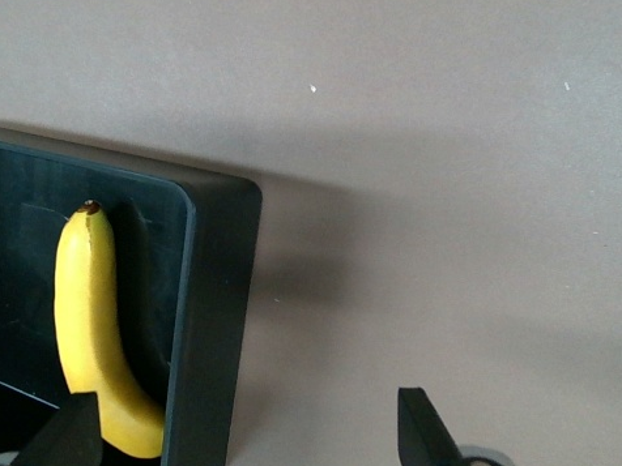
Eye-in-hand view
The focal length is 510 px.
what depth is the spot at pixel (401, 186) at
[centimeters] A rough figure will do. Approx. 29 cm.
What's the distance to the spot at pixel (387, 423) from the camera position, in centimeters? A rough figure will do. Approx. 32 cm.
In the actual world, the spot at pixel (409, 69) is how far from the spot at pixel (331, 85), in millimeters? Approx. 45 mm.
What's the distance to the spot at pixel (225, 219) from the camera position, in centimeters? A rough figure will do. Approx. 26 cm.
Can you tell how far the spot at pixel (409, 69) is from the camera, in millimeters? Approx. 280 mm.
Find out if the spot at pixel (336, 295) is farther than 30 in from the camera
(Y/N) N.
